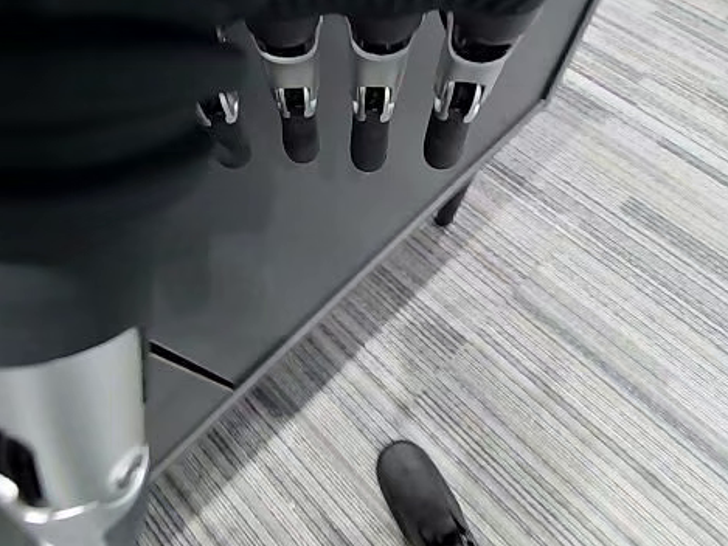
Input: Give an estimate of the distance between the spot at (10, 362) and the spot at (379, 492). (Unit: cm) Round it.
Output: about 58 cm
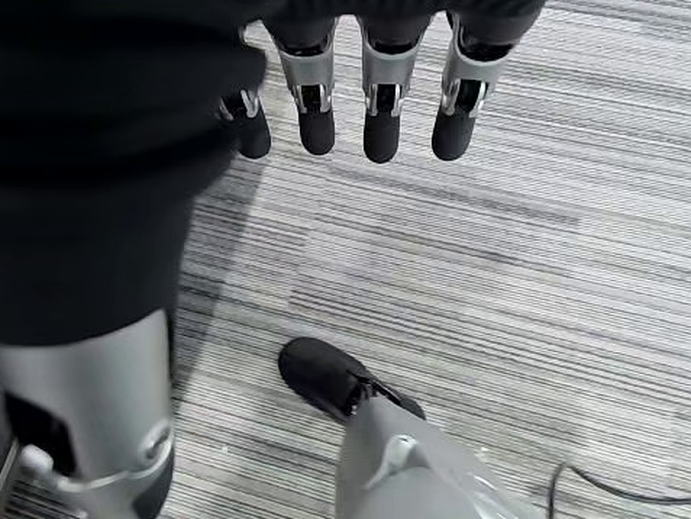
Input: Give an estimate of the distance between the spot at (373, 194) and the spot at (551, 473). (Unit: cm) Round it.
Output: about 40 cm
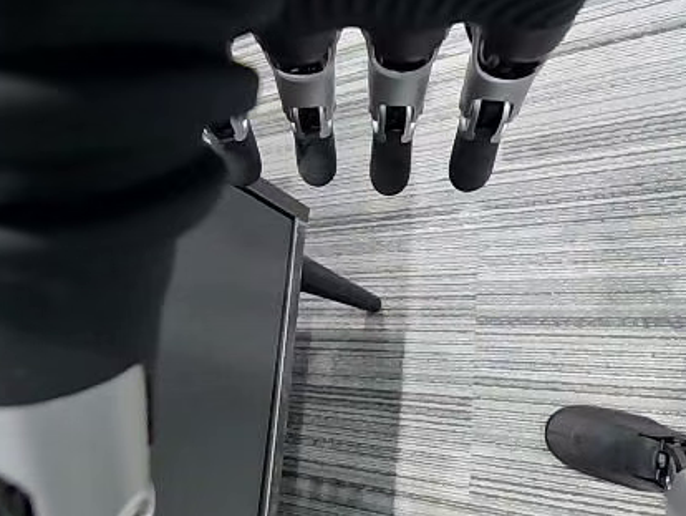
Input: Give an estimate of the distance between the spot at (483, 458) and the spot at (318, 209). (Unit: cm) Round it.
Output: about 43 cm
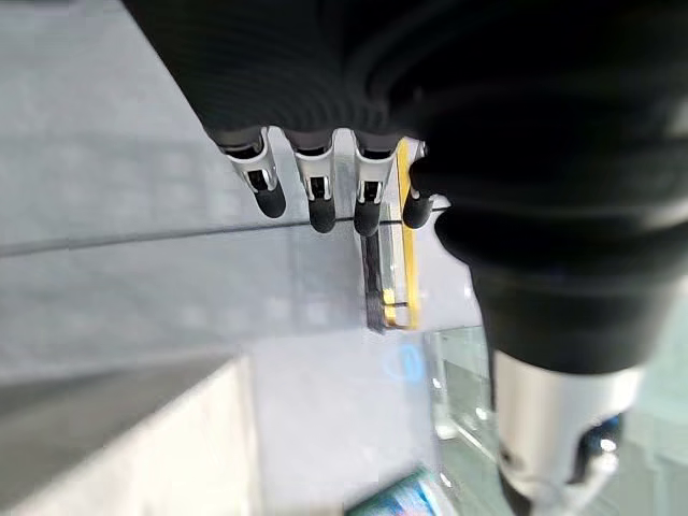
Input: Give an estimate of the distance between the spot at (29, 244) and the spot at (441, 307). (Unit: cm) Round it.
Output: about 65 cm
